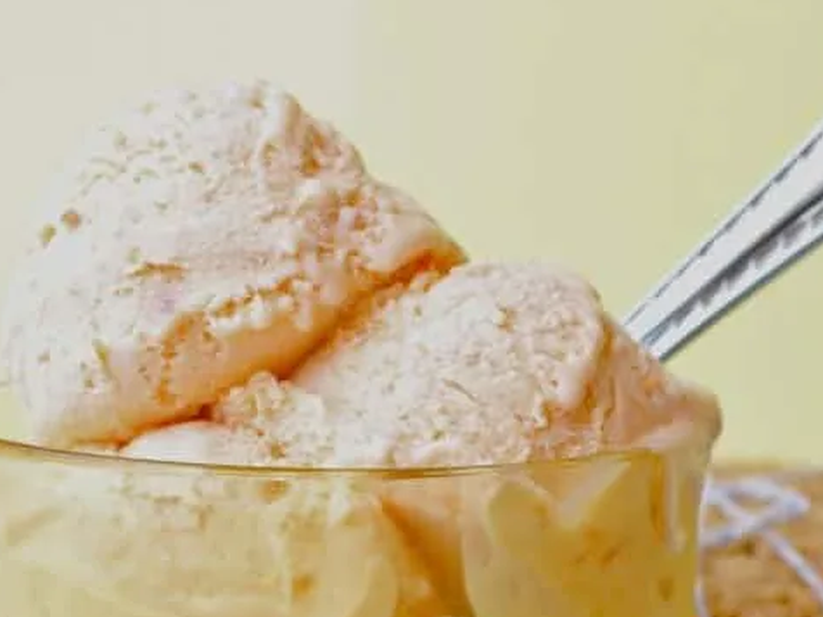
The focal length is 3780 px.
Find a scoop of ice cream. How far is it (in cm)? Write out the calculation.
Location: (472, 381)
Opposite edges: (222, 401), (702, 391)
Apparent span = sqrt((702 - 222)^2 + (401 - 391)^2) = 480 px
Real span: about 6.2 cm
Depth = focal length * real span / apparent span = 3780 * 6.2 / 480 = 48.8 cm
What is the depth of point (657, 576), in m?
0.494
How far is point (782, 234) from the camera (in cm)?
53.1
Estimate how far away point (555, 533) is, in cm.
47.6
